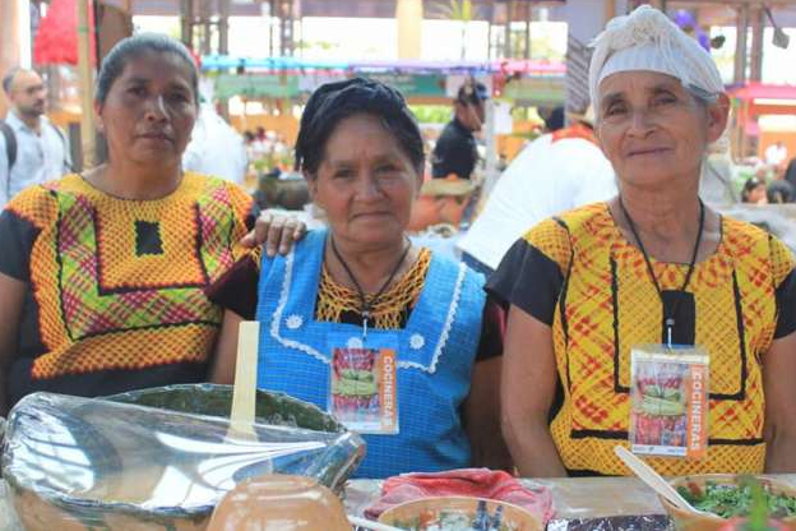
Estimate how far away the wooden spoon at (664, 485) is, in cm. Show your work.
Opposite edges: (618, 445), (716, 518)
Physical span across the view ≈ 15.3 cm
Apparent span = √((716 - 618)² + (518 - 445)²) = 122 px
Focal length ≈ 890 px
Distance = focal length × physical span / apparent span = 890 × 15.3 / 122 = 111.6 cm
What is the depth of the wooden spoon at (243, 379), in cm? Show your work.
Opposite edges: (246, 320), (242, 438)
Physical span across the view ≈ 14.3 cm
Apparent span = √((246 - 242)² + (438 - 320)²) = 118 px
Distance = focal length × physical span / apparent span = 890 × 14.3 / 118 = 107.9 cm
